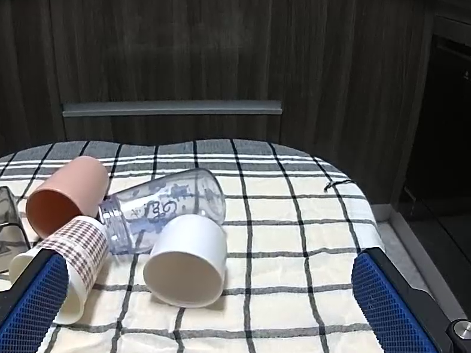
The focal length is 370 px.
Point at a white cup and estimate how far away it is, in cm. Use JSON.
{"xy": [185, 263], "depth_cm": 28.9}
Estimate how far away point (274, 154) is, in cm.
57.6
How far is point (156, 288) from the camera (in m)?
0.307
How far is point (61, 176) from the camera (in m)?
0.385
